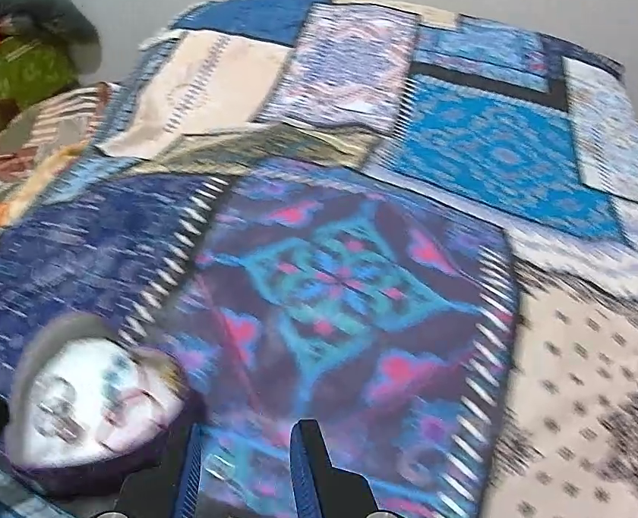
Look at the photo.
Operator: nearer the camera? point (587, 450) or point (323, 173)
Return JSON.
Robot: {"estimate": "point (587, 450)"}
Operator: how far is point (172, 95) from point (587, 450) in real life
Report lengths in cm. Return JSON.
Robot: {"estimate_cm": 60.1}
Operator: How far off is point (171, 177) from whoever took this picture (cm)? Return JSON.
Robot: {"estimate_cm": 35.0}
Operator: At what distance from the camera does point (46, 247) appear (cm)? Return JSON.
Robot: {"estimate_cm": 32.2}
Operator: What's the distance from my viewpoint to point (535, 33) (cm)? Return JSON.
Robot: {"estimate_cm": 63.5}
